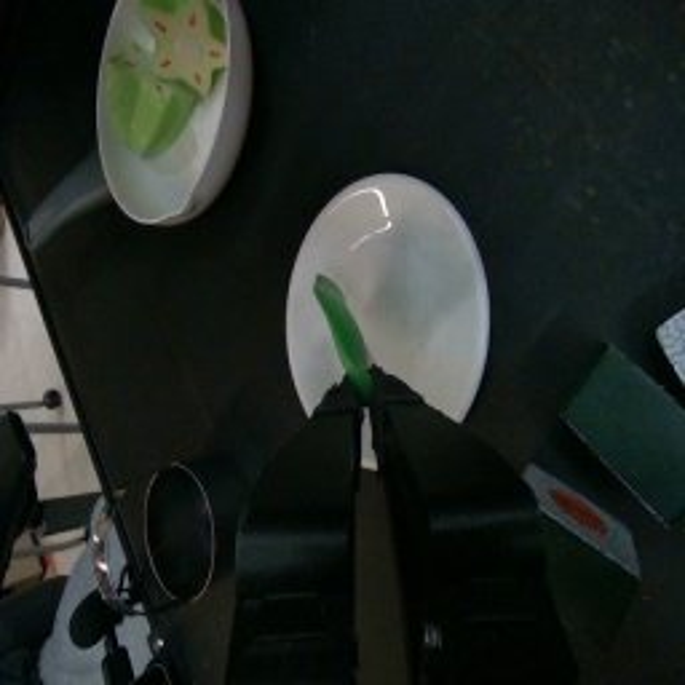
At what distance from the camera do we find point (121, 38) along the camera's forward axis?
0.24 metres

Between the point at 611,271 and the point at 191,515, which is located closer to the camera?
the point at 611,271

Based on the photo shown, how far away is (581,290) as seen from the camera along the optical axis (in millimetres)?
149

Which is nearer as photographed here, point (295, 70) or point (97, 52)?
point (295, 70)

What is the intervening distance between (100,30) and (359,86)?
0.23m

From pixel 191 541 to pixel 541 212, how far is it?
0.731ft

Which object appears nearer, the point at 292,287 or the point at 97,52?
the point at 292,287

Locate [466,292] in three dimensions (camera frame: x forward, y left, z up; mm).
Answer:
(166, -48, 14)

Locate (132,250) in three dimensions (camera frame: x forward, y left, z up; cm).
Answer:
(28.6, 14.6, 4.6)

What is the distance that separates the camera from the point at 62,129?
13.10 inches

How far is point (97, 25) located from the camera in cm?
30.4

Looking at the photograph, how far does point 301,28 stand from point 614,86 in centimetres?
14.3

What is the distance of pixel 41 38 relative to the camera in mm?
347

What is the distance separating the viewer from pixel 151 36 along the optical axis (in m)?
0.24

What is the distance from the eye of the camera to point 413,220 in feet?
0.58

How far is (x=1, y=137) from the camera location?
1.282 feet

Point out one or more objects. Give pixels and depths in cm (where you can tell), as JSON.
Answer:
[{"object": "green corn husk", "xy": [343, 335]}, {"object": "white plate", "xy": [405, 290], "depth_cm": 18.0}]

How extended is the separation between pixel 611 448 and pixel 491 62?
11.6cm
